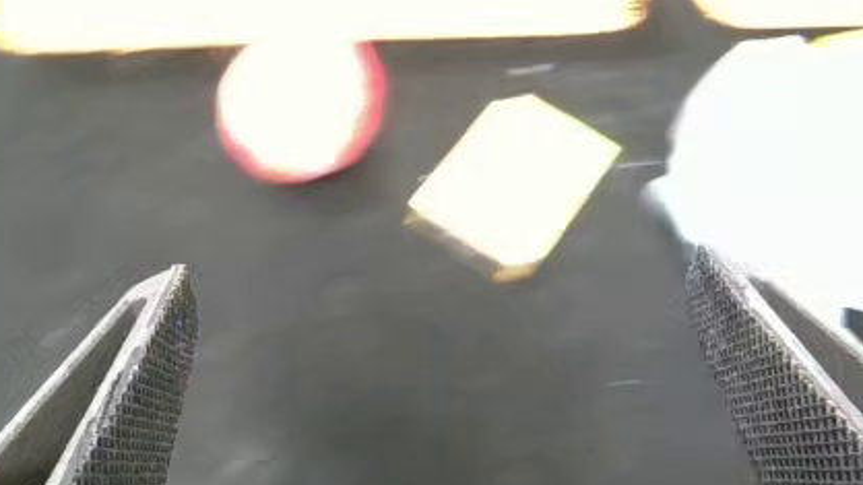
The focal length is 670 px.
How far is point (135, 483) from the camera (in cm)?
9.6
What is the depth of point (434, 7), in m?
0.405
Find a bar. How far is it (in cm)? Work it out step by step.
Location: (515, 182)
Endpoints: (460, 138), (570, 222)
Span in pixels = sqrt((570 - 460)**2 + (222 - 138)**2) = 138 px
Physical span ~ 8.0 cm
Depth = focal length * physical span / span in pixels = 670 * 8.0 / 138 = 38.8 cm
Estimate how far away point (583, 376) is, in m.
0.327
